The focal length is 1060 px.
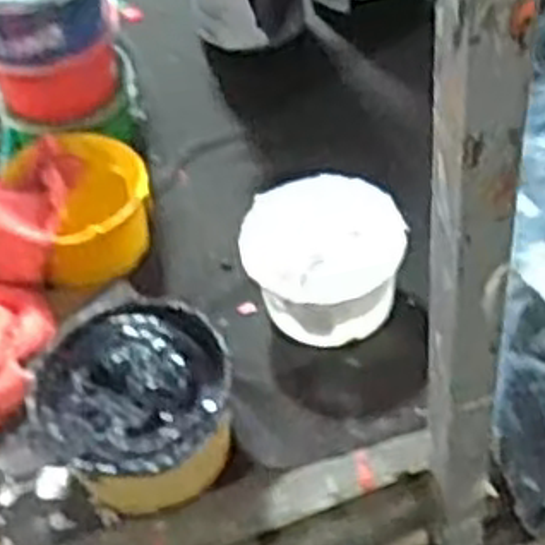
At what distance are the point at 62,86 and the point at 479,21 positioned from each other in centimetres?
56.4

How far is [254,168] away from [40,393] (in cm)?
31.2

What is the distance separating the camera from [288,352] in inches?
31.28

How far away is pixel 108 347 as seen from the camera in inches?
28.88

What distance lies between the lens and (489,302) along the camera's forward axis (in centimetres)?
52.6

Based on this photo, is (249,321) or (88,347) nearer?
(88,347)

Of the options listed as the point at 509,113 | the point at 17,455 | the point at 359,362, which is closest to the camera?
the point at 509,113

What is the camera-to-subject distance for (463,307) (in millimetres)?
525

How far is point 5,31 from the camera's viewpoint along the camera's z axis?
0.821m

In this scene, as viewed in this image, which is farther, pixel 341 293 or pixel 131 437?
pixel 341 293

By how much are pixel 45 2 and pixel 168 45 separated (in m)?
0.271

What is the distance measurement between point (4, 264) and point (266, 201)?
206mm

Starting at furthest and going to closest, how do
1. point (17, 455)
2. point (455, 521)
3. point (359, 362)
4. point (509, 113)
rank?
point (359, 362), point (455, 521), point (17, 455), point (509, 113)

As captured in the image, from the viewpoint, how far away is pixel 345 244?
2.711 ft

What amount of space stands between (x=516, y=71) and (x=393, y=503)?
1.344ft

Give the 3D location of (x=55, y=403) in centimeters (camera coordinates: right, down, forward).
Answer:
(-14.1, 8.6, 70.2)

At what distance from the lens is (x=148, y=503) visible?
2.333 feet

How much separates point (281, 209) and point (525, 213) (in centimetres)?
18.1

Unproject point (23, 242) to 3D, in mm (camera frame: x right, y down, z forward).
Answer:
(-185, -22, 798)

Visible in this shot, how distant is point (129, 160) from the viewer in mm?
867

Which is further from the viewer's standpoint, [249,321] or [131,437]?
[249,321]

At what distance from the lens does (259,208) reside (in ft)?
2.600

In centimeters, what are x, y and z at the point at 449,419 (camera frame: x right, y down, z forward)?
(10.2, 8.4, 60.9)
